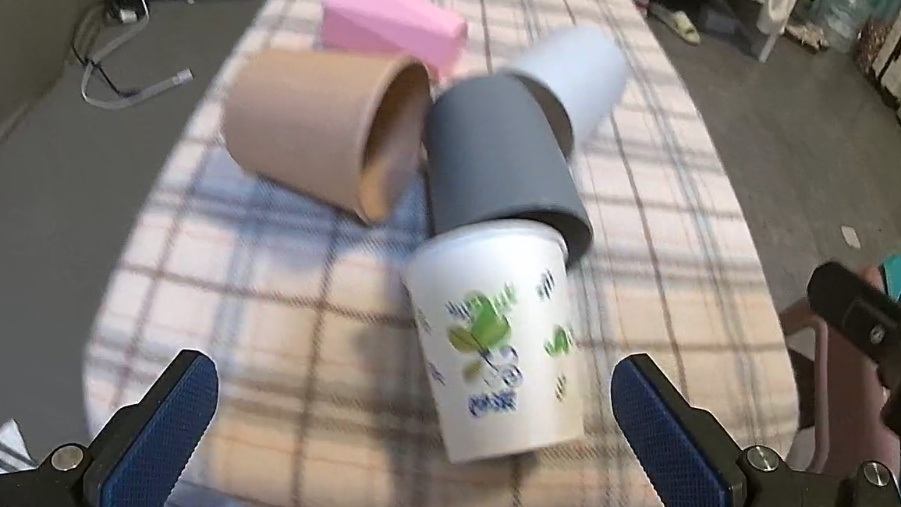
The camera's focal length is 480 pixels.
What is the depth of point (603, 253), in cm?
25.9
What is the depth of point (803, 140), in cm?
120.9
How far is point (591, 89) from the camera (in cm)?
26.4
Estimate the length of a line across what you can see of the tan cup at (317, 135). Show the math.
Real size ≈ 7.6 cm
Edges: (294, 190), (355, 52)
Apparent size = √((355 - 294)² + (190 - 52)²) = 151 px
